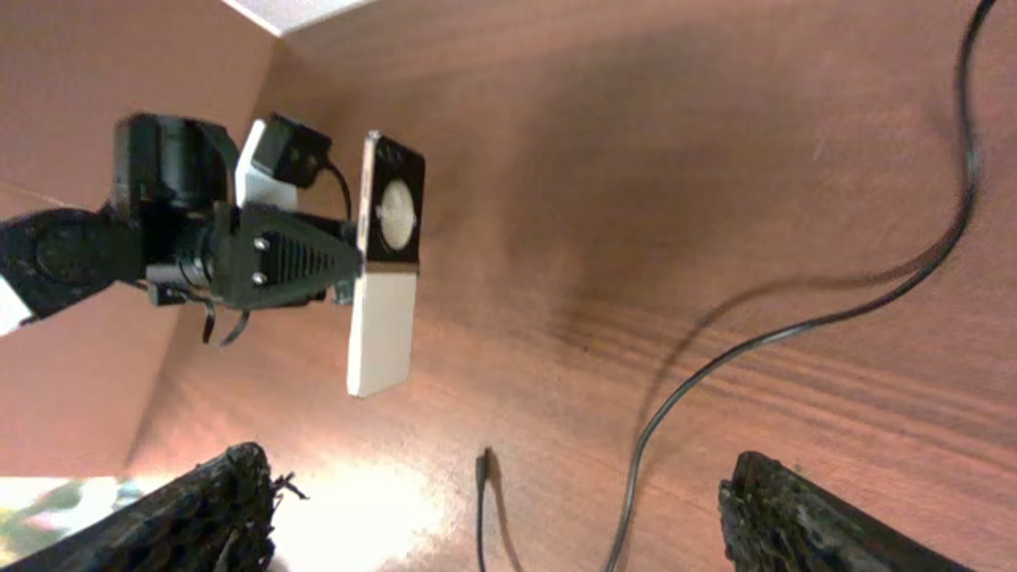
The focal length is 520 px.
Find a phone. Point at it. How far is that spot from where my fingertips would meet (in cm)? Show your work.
Where the fingertips would meet: at (502, 473), depth ≈ 9.5 cm
Phone: at (390, 216), depth ≈ 33.1 cm
Ahead = object depth − fingertip depth = 33.1 − 9.5 = 23.6 cm
Right of the fingertips ≈ -7.3 cm
Down from the fingertips ≈ -7.8 cm
Total distance = √(ahead² + right² + down²) = √(23.6² + (-7.3)² + (-7.8)²) = 25.9 cm
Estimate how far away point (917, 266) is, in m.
0.270
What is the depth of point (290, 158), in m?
0.353
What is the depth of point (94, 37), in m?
0.771
